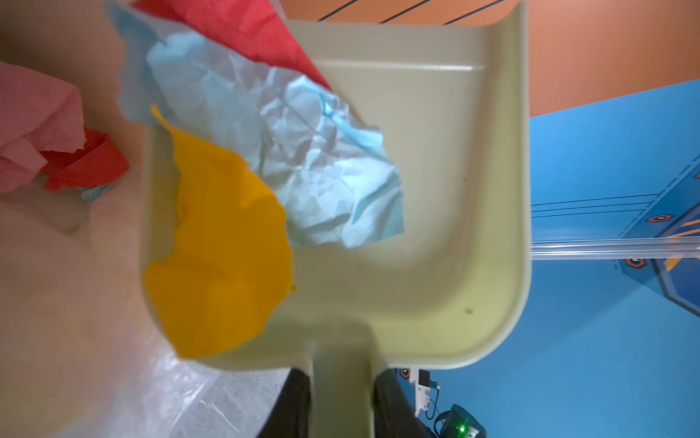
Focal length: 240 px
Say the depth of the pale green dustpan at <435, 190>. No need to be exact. Approx. 10cm
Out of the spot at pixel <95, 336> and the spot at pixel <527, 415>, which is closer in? The spot at pixel <95, 336>
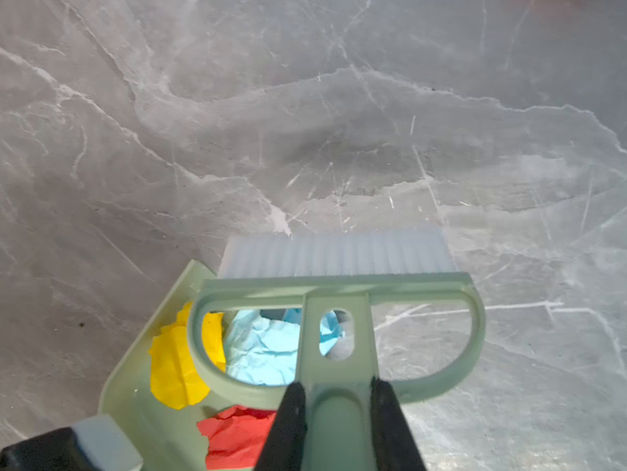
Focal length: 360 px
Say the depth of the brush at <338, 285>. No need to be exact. Approx. 11cm
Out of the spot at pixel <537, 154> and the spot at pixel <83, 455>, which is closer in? The spot at pixel <83, 455>
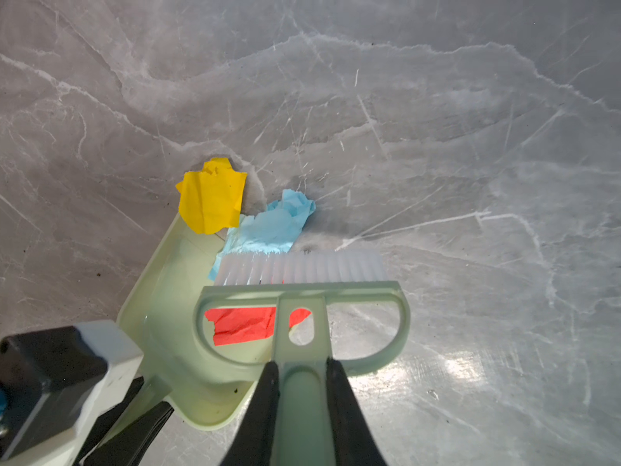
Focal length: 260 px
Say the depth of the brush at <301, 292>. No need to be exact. Approx. 11cm
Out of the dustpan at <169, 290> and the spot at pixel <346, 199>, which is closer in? The spot at pixel <346, 199>
